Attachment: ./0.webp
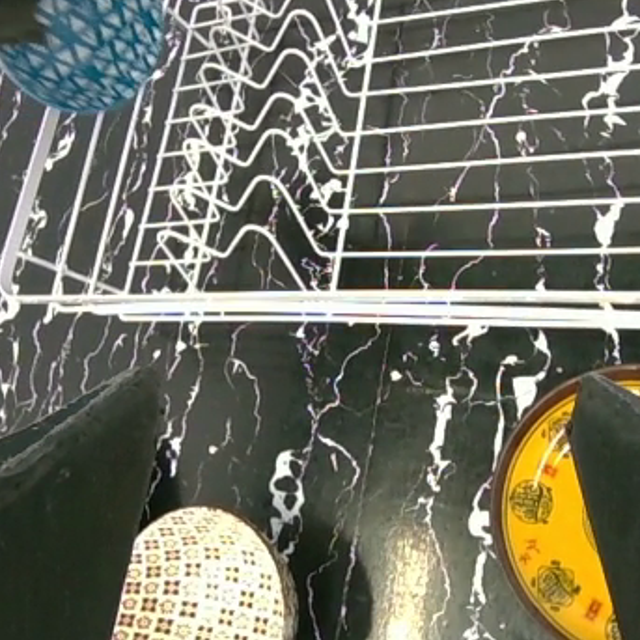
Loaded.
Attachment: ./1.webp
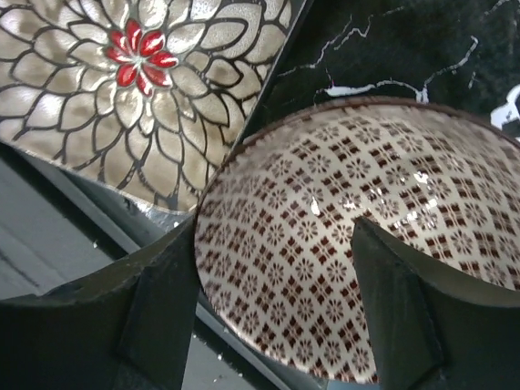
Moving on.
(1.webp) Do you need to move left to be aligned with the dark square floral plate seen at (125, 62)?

yep

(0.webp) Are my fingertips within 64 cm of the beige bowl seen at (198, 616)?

yep

